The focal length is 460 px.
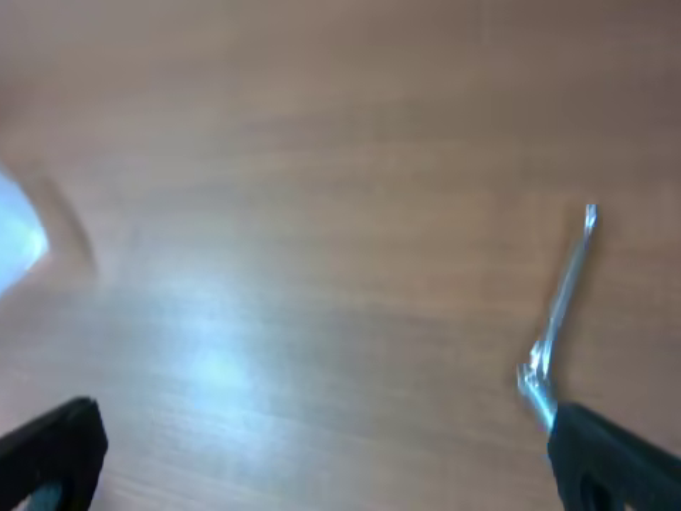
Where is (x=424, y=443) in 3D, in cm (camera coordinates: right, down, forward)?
(5.0, 11.1, 27.4)

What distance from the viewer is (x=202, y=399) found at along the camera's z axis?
1.105 feet

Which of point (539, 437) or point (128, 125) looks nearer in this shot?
point (539, 437)

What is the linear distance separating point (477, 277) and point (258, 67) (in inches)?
14.09

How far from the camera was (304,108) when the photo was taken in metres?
0.457

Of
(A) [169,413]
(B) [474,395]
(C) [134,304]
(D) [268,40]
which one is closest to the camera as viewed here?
(B) [474,395]

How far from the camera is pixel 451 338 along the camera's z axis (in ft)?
0.981

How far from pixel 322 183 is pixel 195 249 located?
0.424 feet

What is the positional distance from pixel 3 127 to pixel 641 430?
836mm

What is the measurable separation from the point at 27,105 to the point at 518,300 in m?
0.743

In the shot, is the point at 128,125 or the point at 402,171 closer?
the point at 402,171

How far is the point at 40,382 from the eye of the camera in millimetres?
398

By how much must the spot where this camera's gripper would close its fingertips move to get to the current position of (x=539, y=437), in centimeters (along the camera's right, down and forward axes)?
(11.3, 6.6, 16.2)

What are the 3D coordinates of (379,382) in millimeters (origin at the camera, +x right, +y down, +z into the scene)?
(25, 82, 300)

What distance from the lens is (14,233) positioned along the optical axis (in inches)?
17.67

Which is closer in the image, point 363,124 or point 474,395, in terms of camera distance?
point 474,395

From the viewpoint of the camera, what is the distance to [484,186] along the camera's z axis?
0.346 meters

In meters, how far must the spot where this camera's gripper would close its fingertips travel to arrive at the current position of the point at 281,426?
0.230

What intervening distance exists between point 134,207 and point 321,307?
0.832 feet

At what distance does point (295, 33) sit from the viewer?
52.6 centimetres

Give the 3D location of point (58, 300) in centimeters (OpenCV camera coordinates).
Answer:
(-27.6, 4.4, 44.1)

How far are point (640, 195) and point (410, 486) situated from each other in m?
0.235

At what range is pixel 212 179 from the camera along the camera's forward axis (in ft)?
1.482

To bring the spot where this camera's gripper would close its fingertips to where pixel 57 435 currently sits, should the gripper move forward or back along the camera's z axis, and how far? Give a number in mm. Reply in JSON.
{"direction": "back", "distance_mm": 18}

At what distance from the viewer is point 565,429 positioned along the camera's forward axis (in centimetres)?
9.1

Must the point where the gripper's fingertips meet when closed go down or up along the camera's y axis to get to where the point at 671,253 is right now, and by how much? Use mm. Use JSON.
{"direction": "up", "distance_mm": 36}

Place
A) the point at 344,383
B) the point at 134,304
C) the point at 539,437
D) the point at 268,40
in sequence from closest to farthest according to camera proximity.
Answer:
the point at 539,437 → the point at 344,383 → the point at 134,304 → the point at 268,40
